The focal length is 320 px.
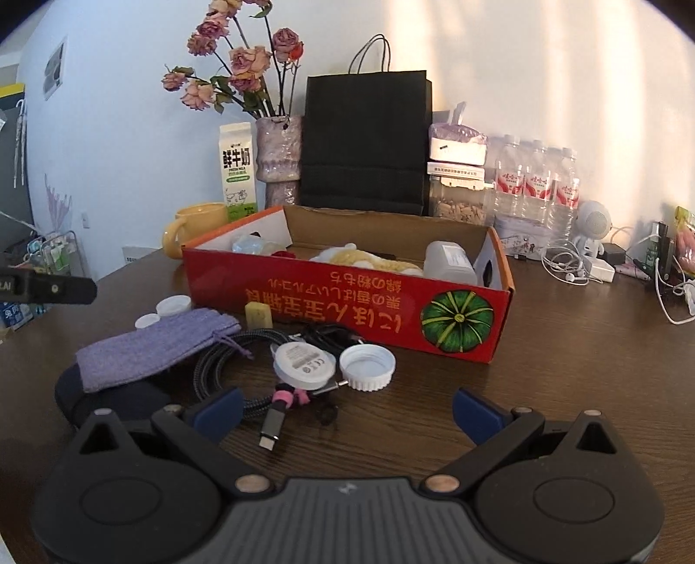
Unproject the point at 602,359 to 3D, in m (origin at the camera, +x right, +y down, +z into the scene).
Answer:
(0.268, 0.049, 0.263)

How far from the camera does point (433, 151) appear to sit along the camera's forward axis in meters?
0.498

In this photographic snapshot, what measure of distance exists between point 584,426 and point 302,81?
82.8cm

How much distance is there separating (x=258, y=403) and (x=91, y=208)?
1.623 m

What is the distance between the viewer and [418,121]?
1.631ft

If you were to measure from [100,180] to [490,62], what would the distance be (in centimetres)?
151.6

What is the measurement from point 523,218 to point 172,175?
1.025 m

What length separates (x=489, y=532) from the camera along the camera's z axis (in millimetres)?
40

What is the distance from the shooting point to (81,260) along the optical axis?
138.0 cm

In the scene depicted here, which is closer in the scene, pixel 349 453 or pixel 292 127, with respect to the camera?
pixel 349 453

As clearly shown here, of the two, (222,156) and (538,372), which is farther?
(222,156)

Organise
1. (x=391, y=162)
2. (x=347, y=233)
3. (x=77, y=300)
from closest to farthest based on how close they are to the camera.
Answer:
1. (x=77, y=300)
2. (x=347, y=233)
3. (x=391, y=162)

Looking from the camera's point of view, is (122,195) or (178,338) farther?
(122,195)

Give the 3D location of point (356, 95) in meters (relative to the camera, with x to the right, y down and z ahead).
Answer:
(0.014, -0.421, 0.522)

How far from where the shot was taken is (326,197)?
2.092ft

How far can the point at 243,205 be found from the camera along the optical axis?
657mm

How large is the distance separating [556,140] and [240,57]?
653mm

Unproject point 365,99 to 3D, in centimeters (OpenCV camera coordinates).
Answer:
(3.2, -40.8, 52.0)

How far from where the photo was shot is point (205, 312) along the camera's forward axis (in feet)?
0.962

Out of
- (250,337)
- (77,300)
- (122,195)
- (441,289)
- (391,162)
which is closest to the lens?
(77,300)

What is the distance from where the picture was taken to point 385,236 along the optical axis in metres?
0.470

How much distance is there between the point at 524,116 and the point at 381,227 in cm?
42.8

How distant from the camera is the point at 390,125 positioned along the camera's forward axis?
0.523m
